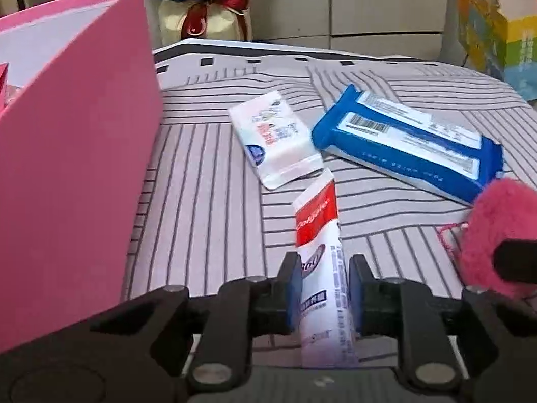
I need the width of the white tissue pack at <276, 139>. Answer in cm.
The white tissue pack at <276, 139>: about 4.3 cm.

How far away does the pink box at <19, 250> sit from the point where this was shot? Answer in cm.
I'd say 8.3 cm.

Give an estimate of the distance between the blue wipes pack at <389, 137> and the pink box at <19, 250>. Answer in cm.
About 20.3 cm.

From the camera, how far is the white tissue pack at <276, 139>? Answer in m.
Depth: 0.236 m.

